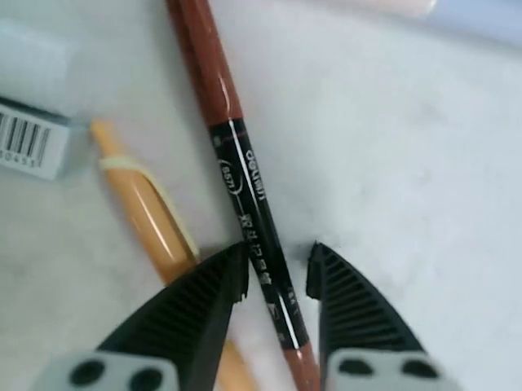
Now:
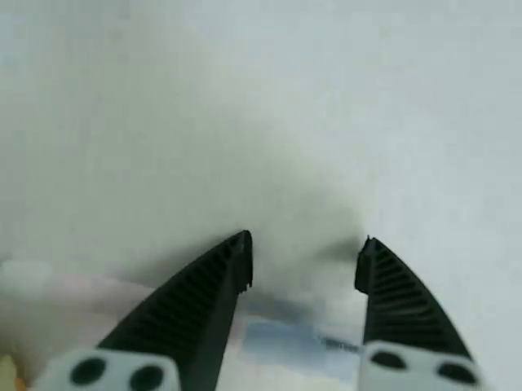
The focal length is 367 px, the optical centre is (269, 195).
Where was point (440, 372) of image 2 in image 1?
on the gripper
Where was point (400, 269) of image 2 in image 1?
on the gripper
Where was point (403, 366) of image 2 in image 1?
on the gripper
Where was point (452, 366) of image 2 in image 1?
on the gripper
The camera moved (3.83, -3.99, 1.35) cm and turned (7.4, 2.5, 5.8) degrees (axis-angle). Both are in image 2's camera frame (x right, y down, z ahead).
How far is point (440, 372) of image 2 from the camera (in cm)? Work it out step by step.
Same point in image 1: it moves with the camera, so can't triangulate
Estimated depth: about 8.0 cm
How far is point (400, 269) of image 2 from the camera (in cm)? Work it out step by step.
Same point in image 1: it moves with the camera, so can't triangulate
Estimated depth: about 11.6 cm
